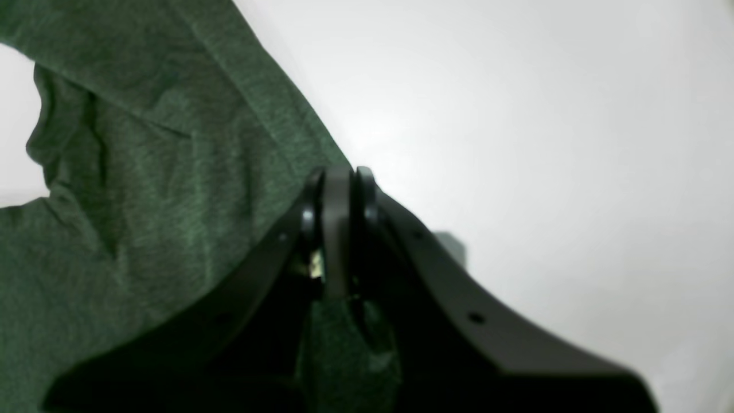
Judging by eye, the spot at (x=103, y=47) is 137 millimetres from the camera.
In the real scene, the spot at (x=704, y=90) and the spot at (x=103, y=47) are separated by 255 millimetres, point to point.
The estimated depth of the spot at (x=704, y=90) from the camera is 125 millimetres.
